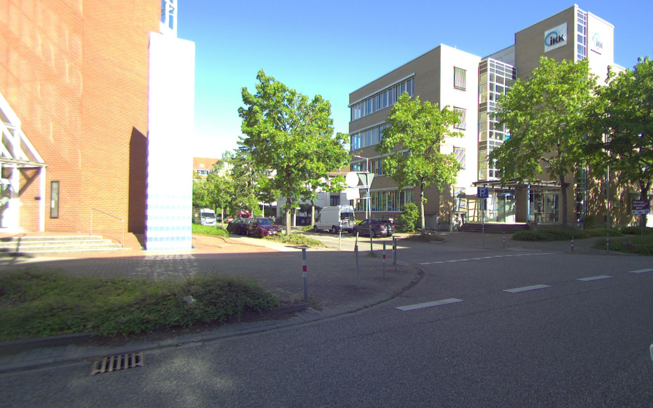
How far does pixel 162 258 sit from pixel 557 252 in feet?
49.9

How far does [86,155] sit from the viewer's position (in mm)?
16217

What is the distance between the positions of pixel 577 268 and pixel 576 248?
8458 millimetres

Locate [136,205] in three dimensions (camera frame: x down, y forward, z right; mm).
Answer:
(72, 19079, -10343)

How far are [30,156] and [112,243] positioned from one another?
7140 mm

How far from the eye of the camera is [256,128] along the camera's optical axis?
1923 cm

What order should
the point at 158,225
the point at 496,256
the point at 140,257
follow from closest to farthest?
the point at 140,257
the point at 496,256
the point at 158,225

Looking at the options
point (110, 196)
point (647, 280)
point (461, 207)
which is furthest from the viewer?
point (461, 207)

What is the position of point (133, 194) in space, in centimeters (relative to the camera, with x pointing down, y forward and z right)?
(-47, 1891, -1038)

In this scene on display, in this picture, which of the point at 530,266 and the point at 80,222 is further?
the point at 80,222

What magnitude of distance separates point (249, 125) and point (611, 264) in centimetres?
1701

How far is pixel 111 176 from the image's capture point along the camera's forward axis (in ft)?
57.3

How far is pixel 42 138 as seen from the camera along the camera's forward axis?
1647 centimetres

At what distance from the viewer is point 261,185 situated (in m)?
51.2

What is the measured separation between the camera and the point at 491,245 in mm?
18773

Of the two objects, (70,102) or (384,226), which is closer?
(70,102)

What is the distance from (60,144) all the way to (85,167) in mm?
1489

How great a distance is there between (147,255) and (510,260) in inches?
469

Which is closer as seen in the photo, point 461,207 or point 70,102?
point 70,102

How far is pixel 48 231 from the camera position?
13810 mm

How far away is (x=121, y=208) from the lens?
18.2 metres

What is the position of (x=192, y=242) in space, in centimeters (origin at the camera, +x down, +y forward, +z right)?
(162, 1516, -580)

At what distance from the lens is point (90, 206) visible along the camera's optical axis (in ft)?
53.7
